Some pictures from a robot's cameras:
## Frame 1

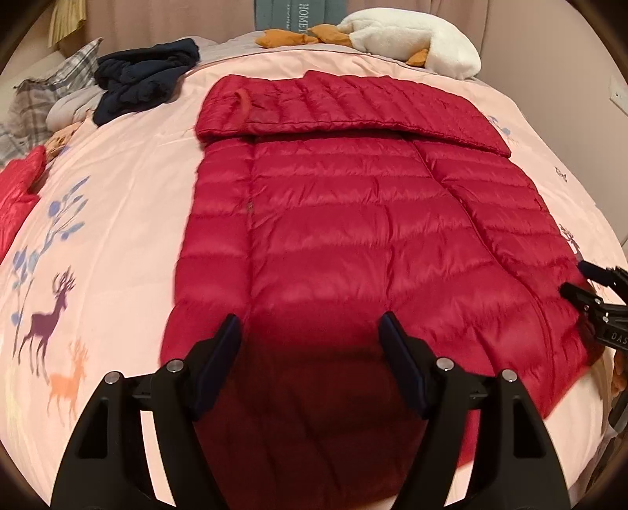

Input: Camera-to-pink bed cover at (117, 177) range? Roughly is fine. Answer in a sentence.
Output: It's about 246 mm away.
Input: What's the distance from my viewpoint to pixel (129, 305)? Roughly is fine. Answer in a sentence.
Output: It's roughly 137 mm from the lens.
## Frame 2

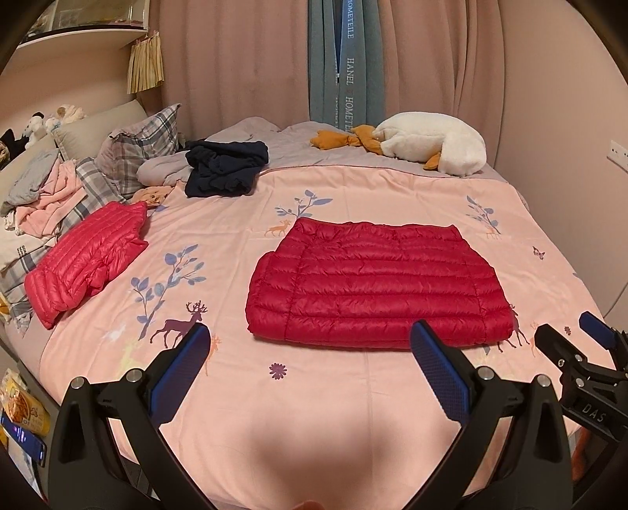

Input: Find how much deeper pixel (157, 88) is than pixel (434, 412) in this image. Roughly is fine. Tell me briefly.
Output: Something like 866 mm.
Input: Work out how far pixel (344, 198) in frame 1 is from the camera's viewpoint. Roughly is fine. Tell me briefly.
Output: About 171 mm from the camera.
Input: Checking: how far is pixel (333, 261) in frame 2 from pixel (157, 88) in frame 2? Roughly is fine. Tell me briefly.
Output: About 1744 mm, straight-line.
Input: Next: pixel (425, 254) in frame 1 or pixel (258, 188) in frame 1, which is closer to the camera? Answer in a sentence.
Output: That's pixel (425, 254) in frame 1.
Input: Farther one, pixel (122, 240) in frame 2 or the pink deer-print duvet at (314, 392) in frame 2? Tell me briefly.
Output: Pixel (122, 240) in frame 2, by depth.
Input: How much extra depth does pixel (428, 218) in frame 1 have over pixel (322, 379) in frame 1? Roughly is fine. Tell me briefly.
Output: Estimated 53 mm.
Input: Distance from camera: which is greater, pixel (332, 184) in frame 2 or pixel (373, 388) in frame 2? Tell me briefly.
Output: Pixel (332, 184) in frame 2.
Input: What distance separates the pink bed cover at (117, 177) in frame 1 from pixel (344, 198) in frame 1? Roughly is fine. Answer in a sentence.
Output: I get 314 mm.
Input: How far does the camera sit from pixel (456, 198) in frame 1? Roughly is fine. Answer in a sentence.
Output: That's 180 mm.
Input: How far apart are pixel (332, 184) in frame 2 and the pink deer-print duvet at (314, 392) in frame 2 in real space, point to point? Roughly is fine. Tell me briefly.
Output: Looks like 648 mm.
